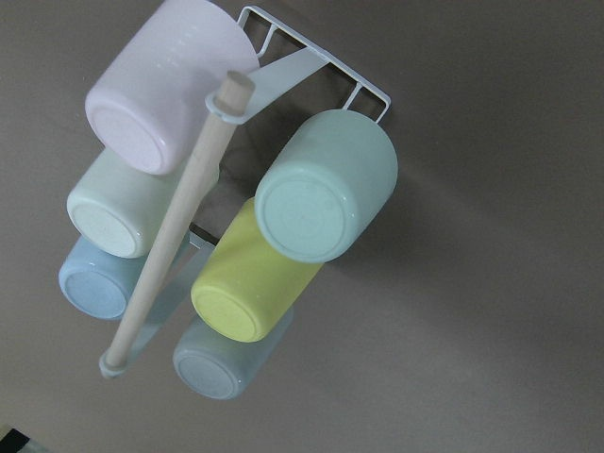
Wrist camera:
### Camera distance of the spot at pixel (345,439)? Use mm. Tell me briefly.
Roughly 612 mm.

### Camera distance of the spot at pixel (14,133)? Use mm. Tell me briefly.
Roughly 474 mm.

### Camera distance of the spot at pixel (32,346)? Use mm. Tell me briefly.
Roughly 725 mm.

### Camera distance of the spot at pixel (176,202)? Use mm. Tell me briefly.
Roughly 231 mm.

### Camera distance of the spot at pixel (459,325)? Use mm. Tell me briefly.
Roughly 444 mm.

### Camera distance of the spot at pixel (31,201)? Use mm. Tell me briefly.
Roughly 526 mm.

